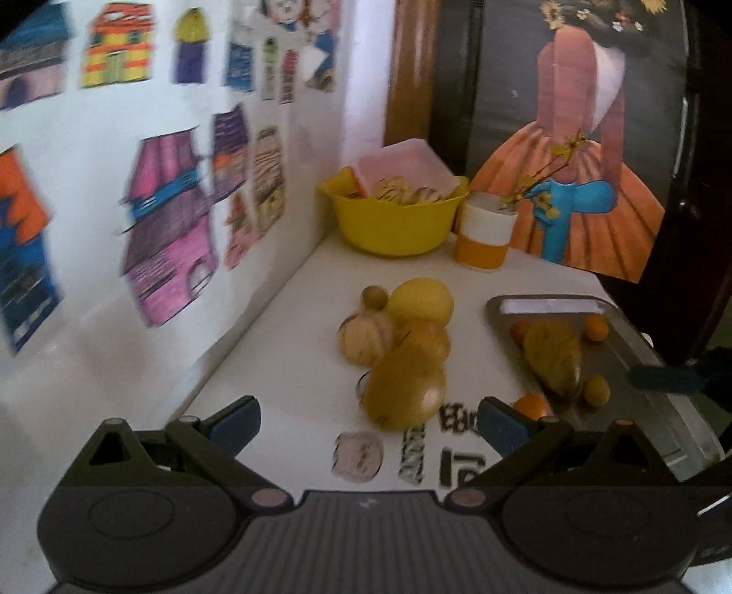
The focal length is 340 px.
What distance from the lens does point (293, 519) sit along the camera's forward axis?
0.05m

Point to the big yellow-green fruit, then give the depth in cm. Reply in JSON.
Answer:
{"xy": [405, 386], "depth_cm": 21.5}

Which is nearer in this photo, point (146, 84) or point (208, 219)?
point (146, 84)

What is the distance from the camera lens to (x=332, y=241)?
0.51 m

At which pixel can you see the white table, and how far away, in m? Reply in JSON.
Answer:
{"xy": [284, 329], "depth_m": 0.318}

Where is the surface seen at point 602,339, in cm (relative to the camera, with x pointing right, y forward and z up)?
(27.3, 32.6, -2.5)

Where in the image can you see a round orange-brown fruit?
[423,336]

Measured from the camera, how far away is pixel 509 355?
312 millimetres

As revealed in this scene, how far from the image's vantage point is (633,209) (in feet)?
2.16

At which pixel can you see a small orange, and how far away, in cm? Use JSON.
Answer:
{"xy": [531, 405], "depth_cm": 22.6}

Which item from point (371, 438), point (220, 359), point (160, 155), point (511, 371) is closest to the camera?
point (160, 155)

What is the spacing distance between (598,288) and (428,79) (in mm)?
455

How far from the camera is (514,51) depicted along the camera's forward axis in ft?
1.76

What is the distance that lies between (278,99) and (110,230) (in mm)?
220

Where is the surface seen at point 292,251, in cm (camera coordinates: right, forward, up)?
(-9.1, 39.5, 7.9)

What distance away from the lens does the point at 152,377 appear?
16.9 centimetres

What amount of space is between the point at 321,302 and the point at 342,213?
14.8 centimetres

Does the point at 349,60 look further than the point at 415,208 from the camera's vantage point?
Yes

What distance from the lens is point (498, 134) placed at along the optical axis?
2.159 feet

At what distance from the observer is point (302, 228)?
417 millimetres

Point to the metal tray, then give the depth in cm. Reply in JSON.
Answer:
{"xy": [639, 411], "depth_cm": 24.4}

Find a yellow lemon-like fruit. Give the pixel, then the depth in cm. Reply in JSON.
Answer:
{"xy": [423, 299], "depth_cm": 30.2}

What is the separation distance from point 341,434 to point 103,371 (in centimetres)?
15.7
